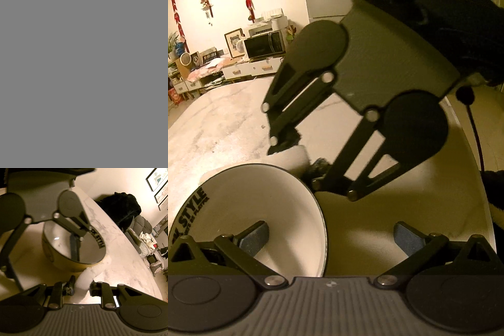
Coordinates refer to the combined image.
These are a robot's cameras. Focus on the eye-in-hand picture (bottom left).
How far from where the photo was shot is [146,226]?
2336 mm

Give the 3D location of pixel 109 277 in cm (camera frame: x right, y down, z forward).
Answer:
(6.8, 6.6, 24.1)

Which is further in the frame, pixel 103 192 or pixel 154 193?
pixel 154 193

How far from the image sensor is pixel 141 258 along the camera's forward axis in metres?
0.427

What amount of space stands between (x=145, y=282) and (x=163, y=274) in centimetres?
419.5

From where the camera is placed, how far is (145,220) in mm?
2309

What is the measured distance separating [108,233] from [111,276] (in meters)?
0.206

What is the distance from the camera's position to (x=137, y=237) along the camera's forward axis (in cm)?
116.7

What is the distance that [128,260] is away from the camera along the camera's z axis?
1.132 ft

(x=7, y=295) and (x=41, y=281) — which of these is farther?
(x=41, y=281)

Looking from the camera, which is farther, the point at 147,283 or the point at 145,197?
the point at 145,197

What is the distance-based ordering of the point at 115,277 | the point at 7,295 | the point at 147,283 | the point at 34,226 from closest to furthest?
1. the point at 7,295
2. the point at 34,226
3. the point at 115,277
4. the point at 147,283

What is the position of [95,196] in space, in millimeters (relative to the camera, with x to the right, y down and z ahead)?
(156, -731, 1129)

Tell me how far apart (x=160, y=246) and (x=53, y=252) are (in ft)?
15.658

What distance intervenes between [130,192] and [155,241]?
219.5 centimetres

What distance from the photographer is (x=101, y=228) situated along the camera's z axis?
0.379 meters

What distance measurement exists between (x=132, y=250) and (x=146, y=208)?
2259mm

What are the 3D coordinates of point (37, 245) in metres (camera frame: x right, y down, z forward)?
(-0.099, -0.014, 0.187)

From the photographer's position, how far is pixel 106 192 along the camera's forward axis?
1.114 m

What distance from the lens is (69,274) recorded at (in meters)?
0.190

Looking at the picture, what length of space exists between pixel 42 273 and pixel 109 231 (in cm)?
33.2

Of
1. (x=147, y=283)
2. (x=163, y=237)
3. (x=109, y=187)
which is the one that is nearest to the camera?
(x=147, y=283)

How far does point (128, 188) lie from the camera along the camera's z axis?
3.813 ft
